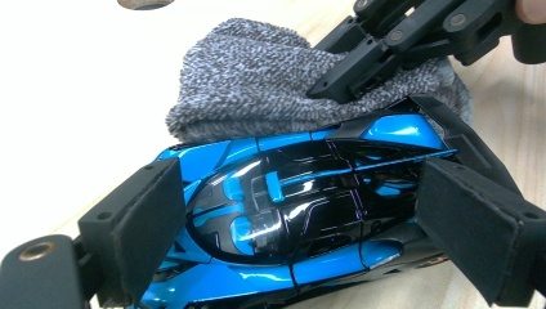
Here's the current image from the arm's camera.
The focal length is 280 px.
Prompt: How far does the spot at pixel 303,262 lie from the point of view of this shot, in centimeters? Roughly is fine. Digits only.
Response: 9

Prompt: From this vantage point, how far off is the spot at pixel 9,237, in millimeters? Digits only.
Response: 113

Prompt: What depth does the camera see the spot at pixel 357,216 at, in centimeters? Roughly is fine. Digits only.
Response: 9

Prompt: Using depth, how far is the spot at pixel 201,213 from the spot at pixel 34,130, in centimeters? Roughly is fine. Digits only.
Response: 12

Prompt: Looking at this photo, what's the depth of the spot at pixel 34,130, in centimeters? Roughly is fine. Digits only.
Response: 15

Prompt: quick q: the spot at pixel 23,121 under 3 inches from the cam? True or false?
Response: False

